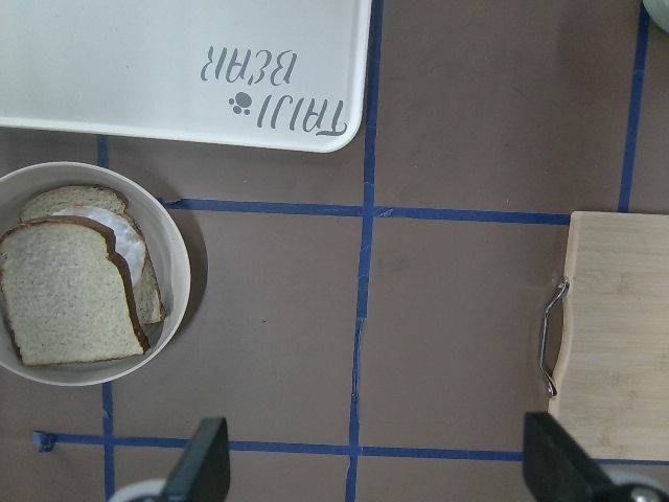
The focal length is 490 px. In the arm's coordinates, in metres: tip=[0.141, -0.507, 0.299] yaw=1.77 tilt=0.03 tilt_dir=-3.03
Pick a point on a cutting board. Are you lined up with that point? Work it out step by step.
Cutting board: at (612, 368)
Going straight down, the gripper lands at: (349, 286)
Error right in the picture ≈ 0.245 m
Error up in the picture ≈ -0.081 m
Picture right, in the arm's axes = (cos(yaw), sin(yaw)) = (cos(1.77), sin(1.77)) = (-0.198, 0.980)
Picture up, in the arm's axes = (-sin(yaw), cos(yaw)) = (-0.980, -0.198)
Move = error right × picture right + error up × picture up = 0.245 × (-0.198, 0.980) + (-0.081) × (-0.980, -0.198) = (0.031, 0.256) m
New position = tip + move = (0.141, -0.507) + (0.031, 0.256) = (0.172, -0.251) m
Distance to move = √(0.031² + 0.256²) = 0.258 m
Lined up (within 0.02 m)? 0.258 ≥ 0.02, so no
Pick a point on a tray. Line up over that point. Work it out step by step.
Tray: at (233, 72)
Going straight down, the gripper lands at: (349, 286)
Error right in the picture ≈ -0.098 m
Error up in the picture ≈ 0.195 m
Picture right, in the arm's axes = (cos(yaw), sin(yaw)) = (cos(1.77), sin(1.77)) = (-0.198, 0.980)
Picture up, in the arm's axes = (-sin(yaw), cos(yaw)) = (-0.980, -0.198)
Move = error right × picture right + error up × picture up = -0.098 × (-0.198, 0.980) + 0.195 × (-0.980, -0.198) = (-0.172, -0.135) m
New position = tip + move = (0.141, -0.507) + (-0.172, -0.135) = (-0.031, -0.642) m
Distance to move = √((-0.172)² + (-0.135)²) = 0.219 m
Lined up already (within 0.02 m)? 0.219 ≥ 0.02, so no
